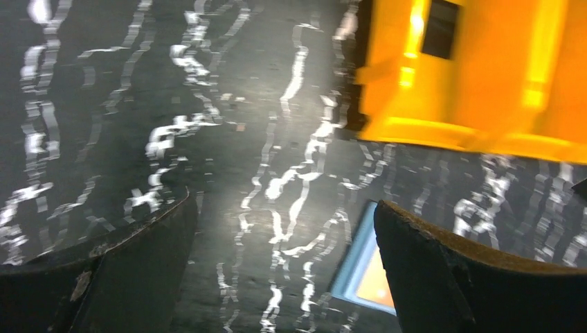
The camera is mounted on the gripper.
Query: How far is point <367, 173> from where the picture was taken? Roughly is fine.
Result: Roughly 30 cm.
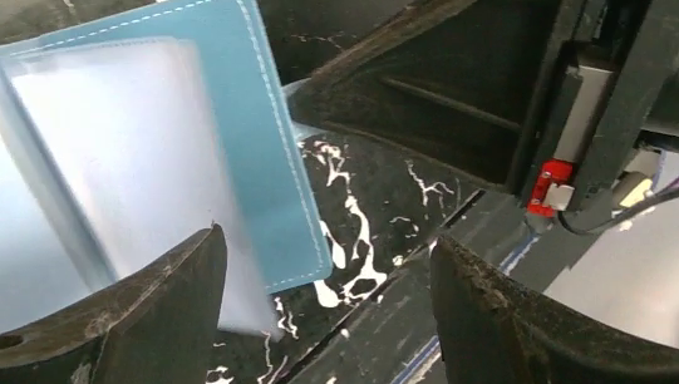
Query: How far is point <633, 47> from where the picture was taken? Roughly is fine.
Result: Roughly 13 cm.
